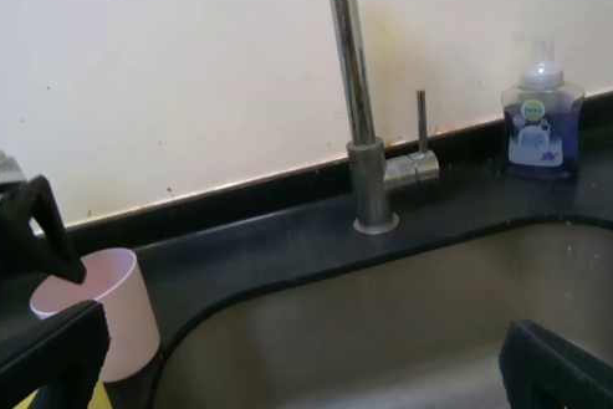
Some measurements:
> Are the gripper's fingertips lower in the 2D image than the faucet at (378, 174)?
Yes.
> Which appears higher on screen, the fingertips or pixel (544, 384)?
The fingertips.
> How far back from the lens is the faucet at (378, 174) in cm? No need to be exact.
~42 cm.
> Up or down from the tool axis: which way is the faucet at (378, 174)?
Down.
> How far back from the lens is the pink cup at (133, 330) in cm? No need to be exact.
~31 cm.
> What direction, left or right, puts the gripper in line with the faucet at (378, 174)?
Right.
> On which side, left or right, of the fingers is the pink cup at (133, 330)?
Left.
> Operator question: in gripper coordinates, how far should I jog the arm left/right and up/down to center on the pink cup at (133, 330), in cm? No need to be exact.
Left 13 cm, down 16 cm.
